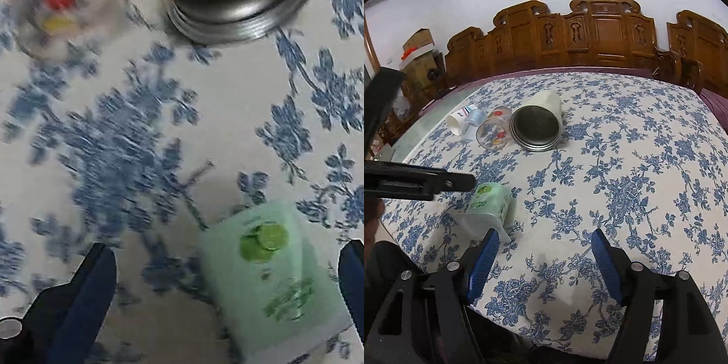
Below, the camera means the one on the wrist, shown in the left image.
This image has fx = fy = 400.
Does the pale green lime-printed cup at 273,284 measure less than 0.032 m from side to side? no
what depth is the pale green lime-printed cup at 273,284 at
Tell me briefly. In camera coordinates, the pale green lime-printed cup at 273,284 has a depth of 14.4 cm.
